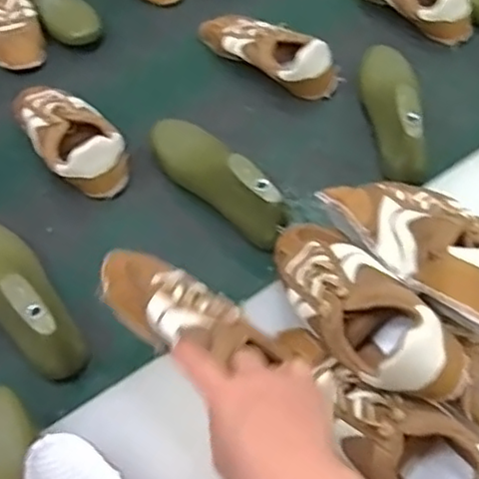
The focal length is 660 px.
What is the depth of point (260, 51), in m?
0.92
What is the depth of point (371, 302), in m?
0.56
